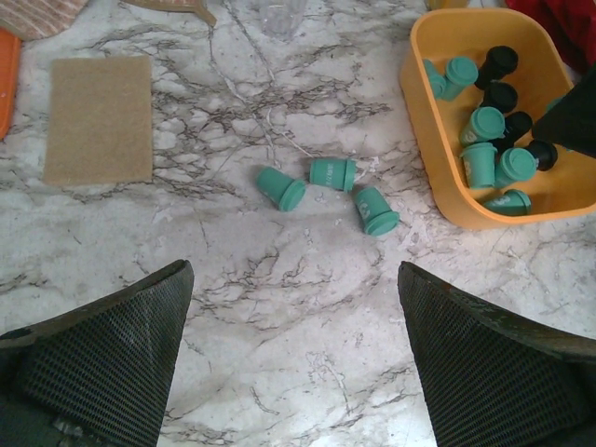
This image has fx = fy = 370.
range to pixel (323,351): 32.8 centimetres
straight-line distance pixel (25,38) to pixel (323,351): 44.6 centimetres
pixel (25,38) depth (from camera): 38.5 centimetres
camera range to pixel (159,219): 35.0 centimetres
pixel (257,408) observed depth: 30.8 centimetres
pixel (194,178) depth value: 36.7 centimetres
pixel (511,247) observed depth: 38.1 centimetres
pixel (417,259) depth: 36.5 centimetres
